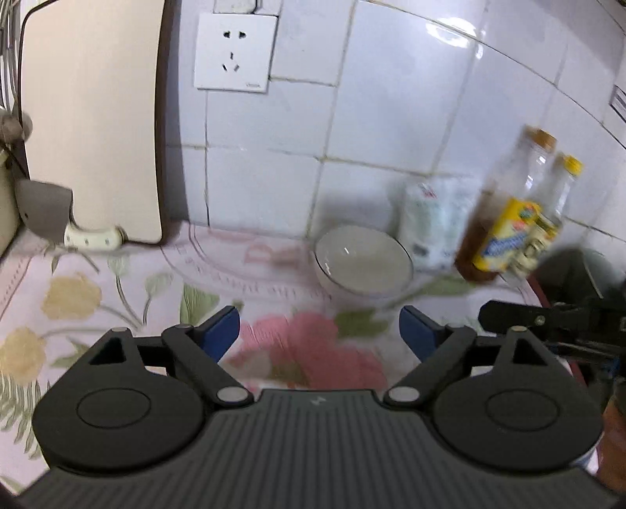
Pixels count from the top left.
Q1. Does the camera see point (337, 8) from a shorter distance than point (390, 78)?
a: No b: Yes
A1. b

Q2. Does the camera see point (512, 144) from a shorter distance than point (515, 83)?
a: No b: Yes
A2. a

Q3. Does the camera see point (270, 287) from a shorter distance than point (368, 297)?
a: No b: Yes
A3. a

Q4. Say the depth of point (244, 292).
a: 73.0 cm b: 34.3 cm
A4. b

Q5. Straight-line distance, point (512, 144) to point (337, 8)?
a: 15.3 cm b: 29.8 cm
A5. b

